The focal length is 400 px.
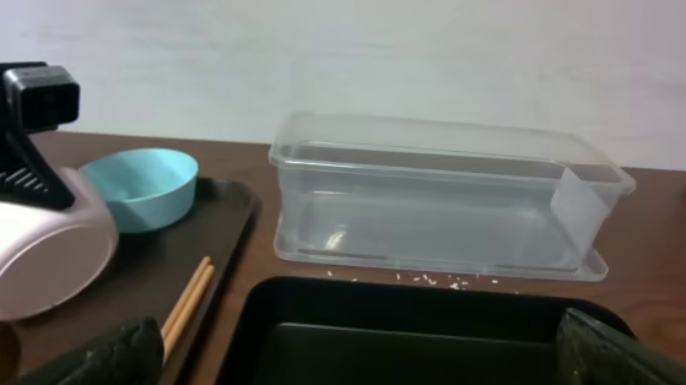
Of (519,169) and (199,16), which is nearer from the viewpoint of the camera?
(519,169)

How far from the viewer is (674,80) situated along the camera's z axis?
553mm

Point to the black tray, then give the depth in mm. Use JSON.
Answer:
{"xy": [415, 339], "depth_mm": 302}

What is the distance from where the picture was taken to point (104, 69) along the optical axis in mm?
580

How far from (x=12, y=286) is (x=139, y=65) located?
0.40 meters

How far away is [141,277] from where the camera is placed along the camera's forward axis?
34.9 cm

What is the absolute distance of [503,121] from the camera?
1.948 feet

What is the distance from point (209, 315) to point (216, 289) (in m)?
0.03

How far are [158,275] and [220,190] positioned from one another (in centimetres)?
14.7

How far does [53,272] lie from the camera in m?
0.28

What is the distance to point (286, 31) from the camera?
0.54 metres

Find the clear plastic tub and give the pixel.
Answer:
(438, 204)

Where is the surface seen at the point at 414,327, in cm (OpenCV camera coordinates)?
(5.5, 10.6, 30.6)

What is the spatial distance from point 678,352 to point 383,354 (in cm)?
23.8

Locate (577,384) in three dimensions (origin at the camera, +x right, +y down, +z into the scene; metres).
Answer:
(0.047, 0.039, 0.078)

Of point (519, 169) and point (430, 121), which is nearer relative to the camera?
point (519, 169)

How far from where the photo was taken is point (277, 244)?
1.276 ft

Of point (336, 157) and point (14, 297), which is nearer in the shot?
point (14, 297)

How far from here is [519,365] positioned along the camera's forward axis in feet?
0.94
